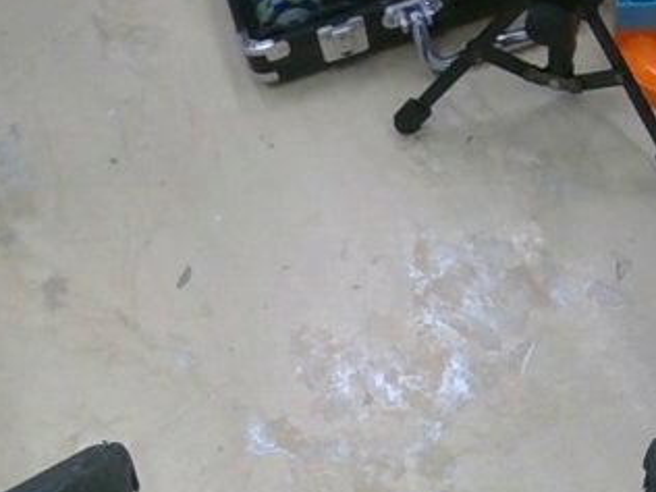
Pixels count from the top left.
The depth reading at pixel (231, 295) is 50.1 centimeters.
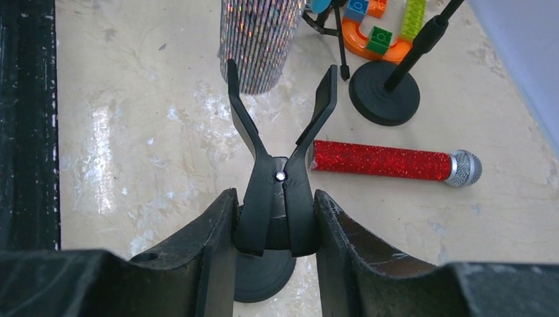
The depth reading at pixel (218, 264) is 8.7 centimeters.
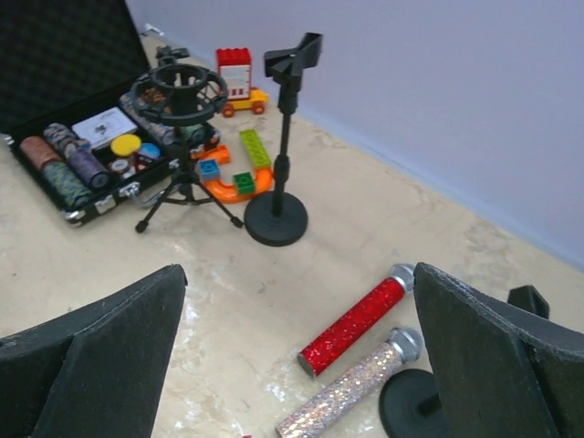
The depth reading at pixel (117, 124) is 74.0 centimeters.
